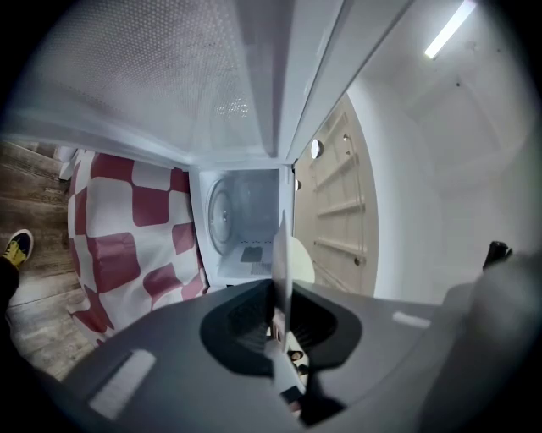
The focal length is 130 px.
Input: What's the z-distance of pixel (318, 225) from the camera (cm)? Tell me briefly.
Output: Roughly 575 centimetres.
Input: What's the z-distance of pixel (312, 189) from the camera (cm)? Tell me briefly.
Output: Roughly 564 centimetres.
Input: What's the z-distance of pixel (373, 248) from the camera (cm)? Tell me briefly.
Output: Roughly 129 centimetres.
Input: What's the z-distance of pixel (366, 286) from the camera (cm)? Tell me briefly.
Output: Roughly 134 centimetres.
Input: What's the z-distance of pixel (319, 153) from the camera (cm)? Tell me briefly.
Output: Roughly 295 centimetres.
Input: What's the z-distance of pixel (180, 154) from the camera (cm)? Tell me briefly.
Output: Roughly 17 centimetres.
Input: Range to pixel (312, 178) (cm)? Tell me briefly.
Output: 555 centimetres.
